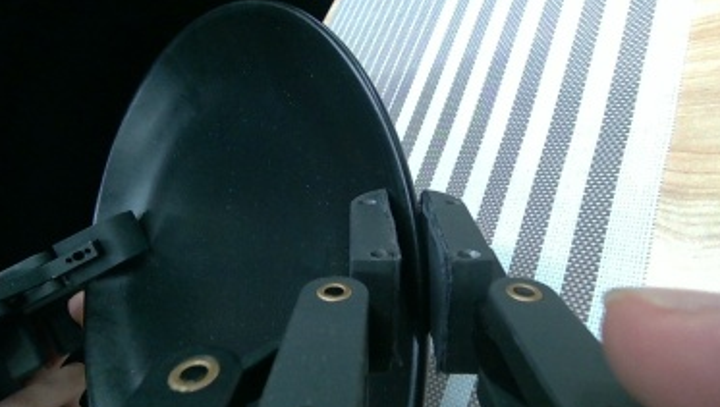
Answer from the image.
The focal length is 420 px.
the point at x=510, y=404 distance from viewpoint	6.5 cm.
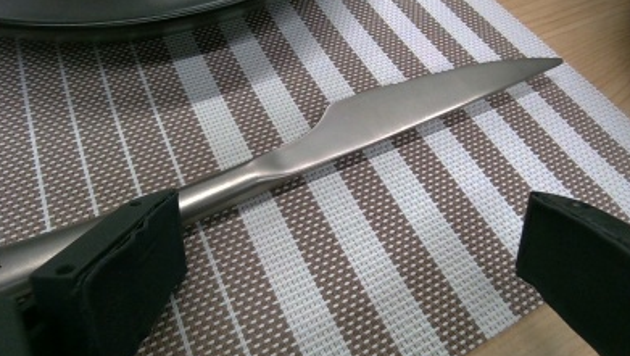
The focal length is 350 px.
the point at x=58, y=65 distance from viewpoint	13.0 cm.
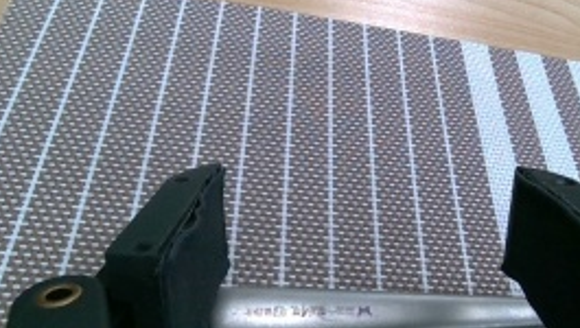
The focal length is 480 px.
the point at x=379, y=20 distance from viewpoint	17.6 cm.
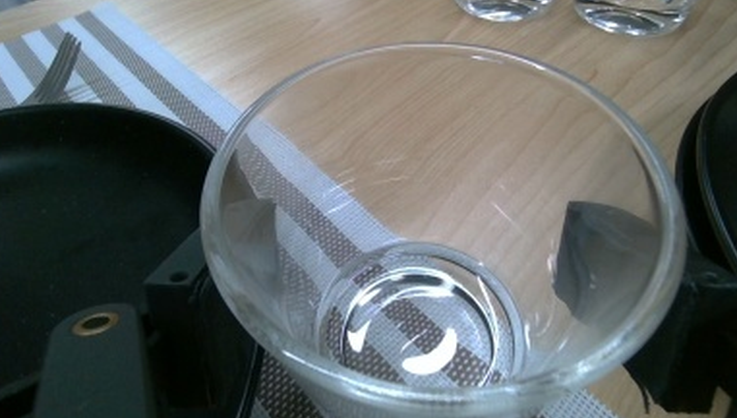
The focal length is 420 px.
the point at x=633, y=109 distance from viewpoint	19.8 cm.
